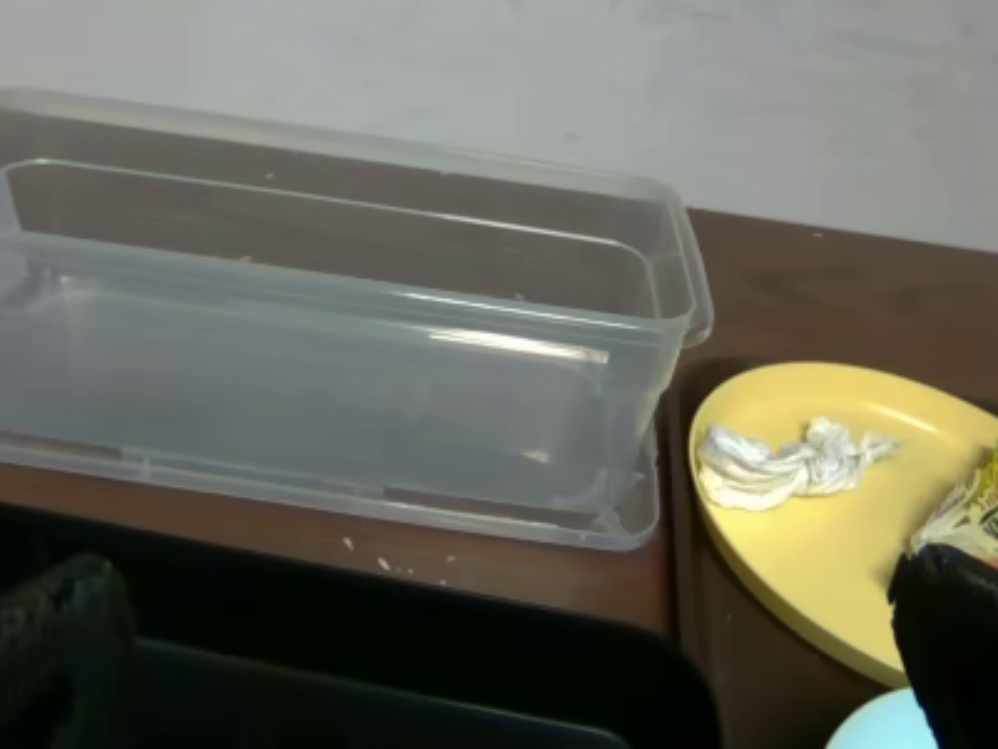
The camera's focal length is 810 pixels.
With the gripper as reference, the white tissue sits to the right.
The approach depth from the fingertips to the white tissue is about 214 mm.
